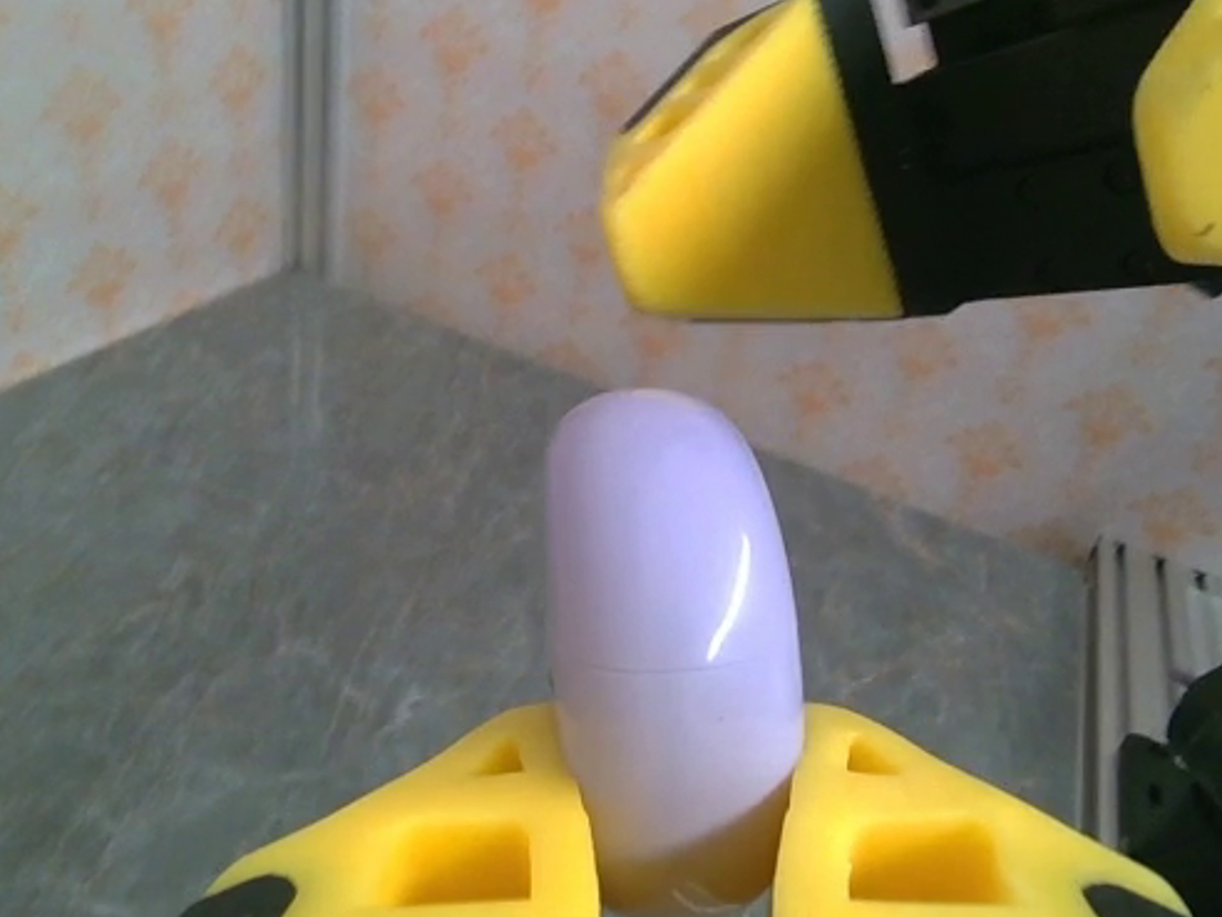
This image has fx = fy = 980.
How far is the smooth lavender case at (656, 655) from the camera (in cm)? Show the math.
Physical size: about 1.9 cm
Opposite edges: (551, 665), (796, 643)
Size in pixels = sqrt((796 - 551)^2 + (665 - 643)^2) = 246 px
Depth = focal length * physical size / size in pixels = 980 * 1.9 / 246 = 7.6 cm
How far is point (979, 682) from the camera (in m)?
0.584
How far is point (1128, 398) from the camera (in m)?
0.696
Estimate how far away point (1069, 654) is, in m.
0.621
